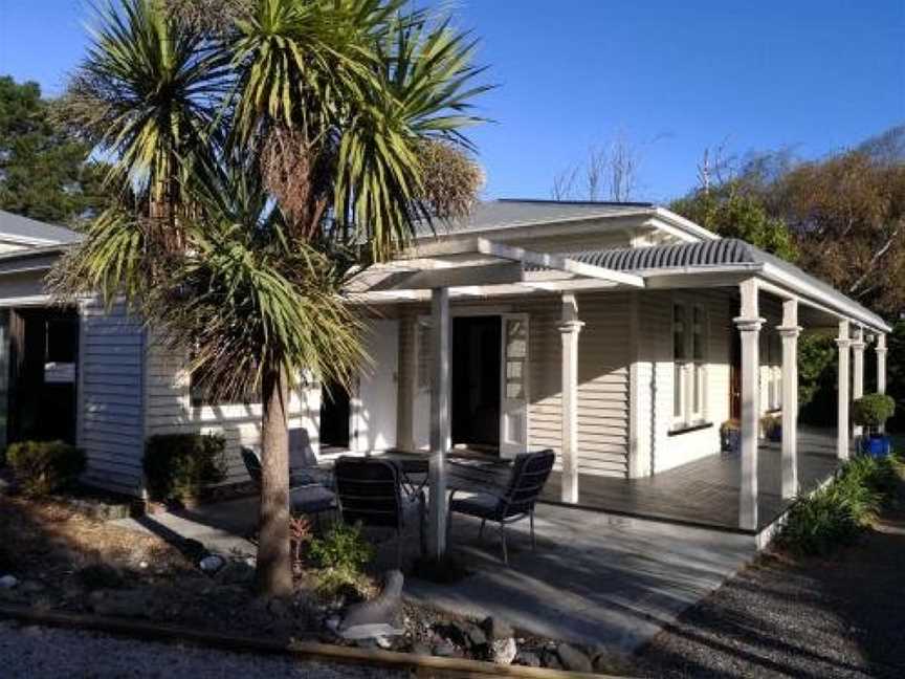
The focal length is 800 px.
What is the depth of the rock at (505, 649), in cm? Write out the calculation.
Edges: (490, 651), (517, 651)
True span ≈ 15.8 cm
Span in pixels = 517 - 490 = 27 px
Distance from the camera = focal length · true span / span in pixels = 800 · 15.8 / 27 = 468.1 cm
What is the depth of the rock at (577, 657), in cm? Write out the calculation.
Edges: (555, 650), (593, 670)
True span ≈ 23.2 cm
Span in pixels = √((593 - 555)² + (670 - 650)²) = 43 px
Distance from the camera = focal length · true span / span in pixels = 800 · 23.2 / 43 = 431.6 cm
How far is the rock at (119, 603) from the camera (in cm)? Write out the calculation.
Edges: (89, 601), (149, 604)
True span ≈ 40.0 cm
Span in pixels = √((149 - 89)² + (604 - 601)²) = 60 px
Distance from the camera = focal length · true span / span in pixels = 800 · 40.0 / 60 = 533.3 cm
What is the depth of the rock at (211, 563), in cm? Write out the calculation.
Edges: (198, 563), (224, 563)
True span ≈ 20.9 cm
Span in pixels = 224 - 198 = 26 px
Distance from the camera = focal length · true span / span in pixels = 800 · 20.9 / 26 = 643.1 cm
